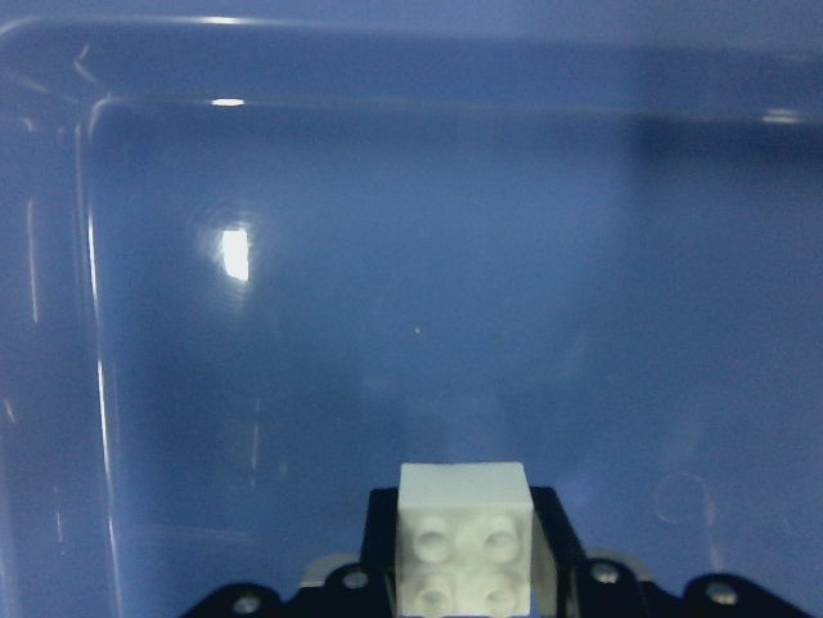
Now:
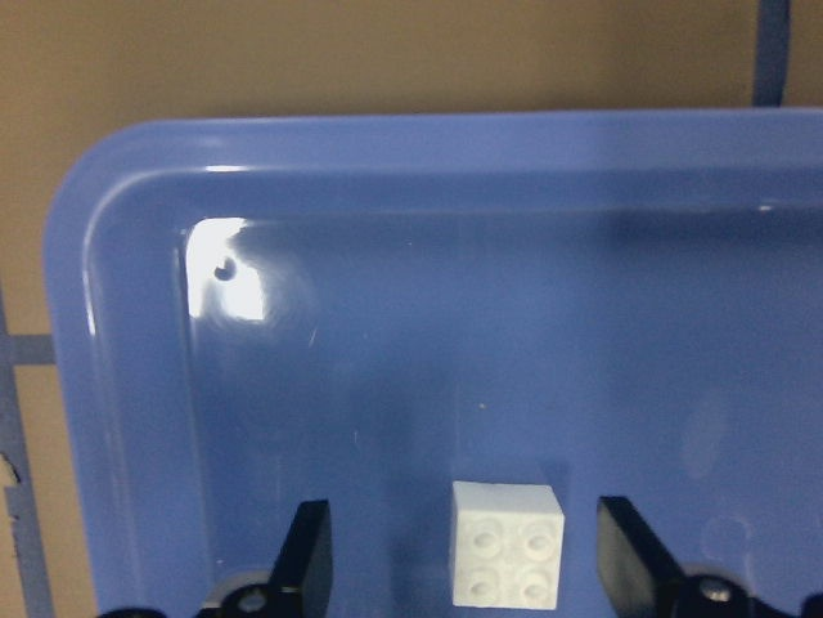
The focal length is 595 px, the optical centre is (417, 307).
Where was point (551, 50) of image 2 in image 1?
out of view
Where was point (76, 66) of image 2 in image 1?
out of view
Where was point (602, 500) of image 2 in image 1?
on the gripper
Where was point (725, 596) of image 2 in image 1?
on the gripper
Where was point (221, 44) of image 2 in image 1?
out of view
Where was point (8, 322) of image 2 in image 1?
out of view
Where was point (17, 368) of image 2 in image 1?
out of view
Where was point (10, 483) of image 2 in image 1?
out of view
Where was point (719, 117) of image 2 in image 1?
out of view
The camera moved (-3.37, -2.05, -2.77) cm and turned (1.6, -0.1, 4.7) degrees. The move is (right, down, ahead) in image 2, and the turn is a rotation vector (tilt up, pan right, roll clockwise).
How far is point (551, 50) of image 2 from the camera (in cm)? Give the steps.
In image 1: out of view, so can't triangulate
Estimated depth ~ 17.4 cm
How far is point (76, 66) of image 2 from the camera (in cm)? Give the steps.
In image 1: out of view, so can't triangulate
Estimated depth ~ 17.4 cm
